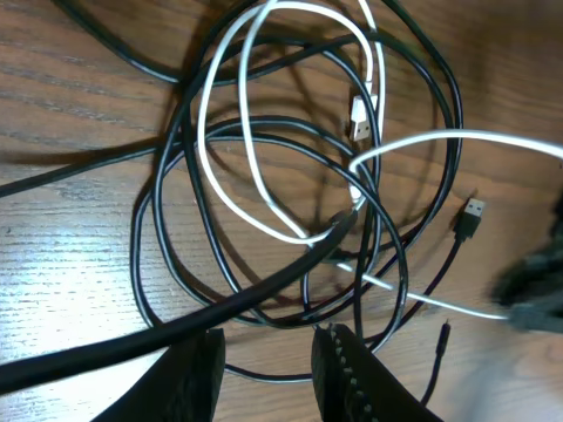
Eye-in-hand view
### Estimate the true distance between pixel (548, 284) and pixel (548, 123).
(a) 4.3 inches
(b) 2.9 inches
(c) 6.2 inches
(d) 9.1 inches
d

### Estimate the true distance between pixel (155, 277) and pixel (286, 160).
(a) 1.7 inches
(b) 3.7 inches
b

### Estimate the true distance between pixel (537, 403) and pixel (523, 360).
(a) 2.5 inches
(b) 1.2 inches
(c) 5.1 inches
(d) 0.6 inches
c

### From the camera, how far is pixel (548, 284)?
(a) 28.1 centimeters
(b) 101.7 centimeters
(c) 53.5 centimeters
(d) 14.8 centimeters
d

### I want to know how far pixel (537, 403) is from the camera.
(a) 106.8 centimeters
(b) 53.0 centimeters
b

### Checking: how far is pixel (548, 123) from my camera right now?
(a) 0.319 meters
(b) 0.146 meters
a

